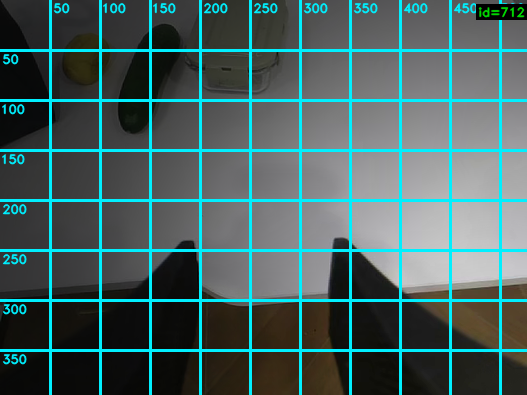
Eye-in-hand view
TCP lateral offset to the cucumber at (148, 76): 0.119 meters left.
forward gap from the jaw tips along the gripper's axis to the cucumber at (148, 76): 0.365 meters.
